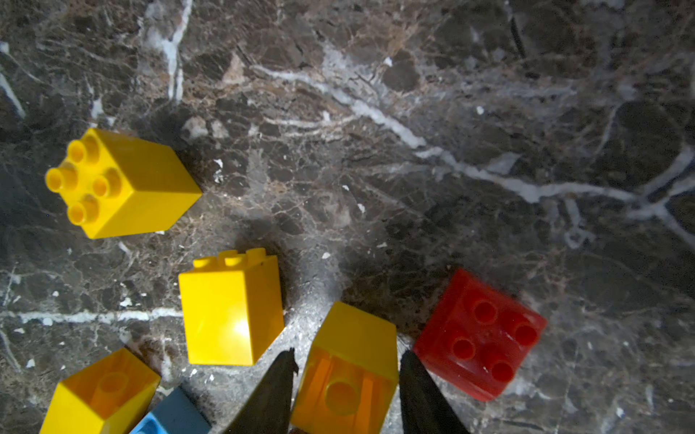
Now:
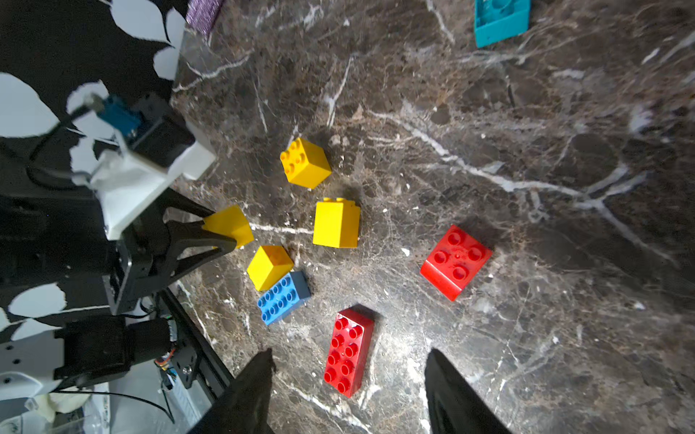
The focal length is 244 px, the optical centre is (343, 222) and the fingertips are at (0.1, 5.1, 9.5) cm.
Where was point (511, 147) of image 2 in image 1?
[527, 128]
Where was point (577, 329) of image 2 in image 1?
[646, 392]
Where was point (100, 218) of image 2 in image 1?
out of view
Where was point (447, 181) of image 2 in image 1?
[430, 194]
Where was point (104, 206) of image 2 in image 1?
out of view
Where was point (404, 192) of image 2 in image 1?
[356, 220]
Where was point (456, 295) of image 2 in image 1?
[495, 396]
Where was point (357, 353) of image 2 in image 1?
out of view
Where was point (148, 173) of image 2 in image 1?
out of view
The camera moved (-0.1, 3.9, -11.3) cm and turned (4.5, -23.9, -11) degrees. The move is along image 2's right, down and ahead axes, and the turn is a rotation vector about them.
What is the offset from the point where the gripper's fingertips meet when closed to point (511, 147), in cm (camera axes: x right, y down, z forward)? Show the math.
Same point in image 1: (527, 128)
Lens distortion: small
Without the rotation = (527, 128) rotated by (-4.5, 23.9, 11) degrees = (797, 169)
Disparity in x = 797 - 511 = 286 px
Pixels from centre = 797 - 343 = 454 px
Depth = (focal length * move right - pixels from centre * move ahead) / disparity = (244 * (-0.1) - 454 * (-11.3)) / 286 = (-24.4 - (-5130.2)) / 286 = 5105.8 / 286 = 17.9 cm
Right of the camera ≈ 12.3 cm
Down from the camera ≈ -5.2 cm
From the fingertips = (right, down, depth) - fingertips = (12.3, -5.2, 17.9) - (0.1, 5.1, 9.5) = (12.2, -10.3, 8.4) cm
If I closed now, would that point be between the fingertips? no
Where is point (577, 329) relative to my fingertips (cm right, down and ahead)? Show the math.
Same point in image 1: (646, 392)
Lens distortion: small
Without the rotation = (646, 392) rotated by (-4.5, 23.9, 11) degrees = (1227, 873)
Disparity in x = 1227 - 577 = 650 px
Pixels from centre = 1227 - 343 = 884 px
Depth = (focal length * move right - pixels from centre * move ahead) / disparity = (244 * (-0.1) - 884 * (-11.3)) / 650 = (-24.4 - (-9989.2)) / 650 = 9964.8 / 650 = 15.3 cm
Right of the camera ≈ 14.7 cm
Down from the camera ≈ 6.3 cm
From the fingertips = (right, down, depth) - fingertips = (14.7, 6.3, 15.3) - (0.1, 5.1, 9.5) = (14.6, 1.2, 5.8) cm
If I closed now, would that point be between the fingertips? no
